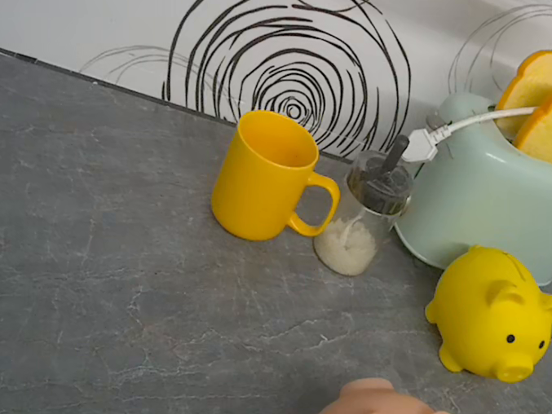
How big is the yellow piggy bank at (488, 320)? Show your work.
Real size ≈ 11.7 cm
Edges: (451, 371), (527, 269)
Apparent size = √((527 - 451)² + (371 - 269)²) = 127 px
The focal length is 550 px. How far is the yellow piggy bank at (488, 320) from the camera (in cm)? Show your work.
Depth = focal length × real size / apparent size = 550 × 11.7 / 127 = 50.7 cm
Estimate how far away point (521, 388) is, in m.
0.554
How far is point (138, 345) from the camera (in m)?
0.412
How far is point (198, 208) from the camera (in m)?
0.545
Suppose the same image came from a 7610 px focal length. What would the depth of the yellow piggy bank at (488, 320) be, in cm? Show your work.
Depth = focal length × real size / apparent size = 7610 × 11.7 / 127 = 701.1 cm
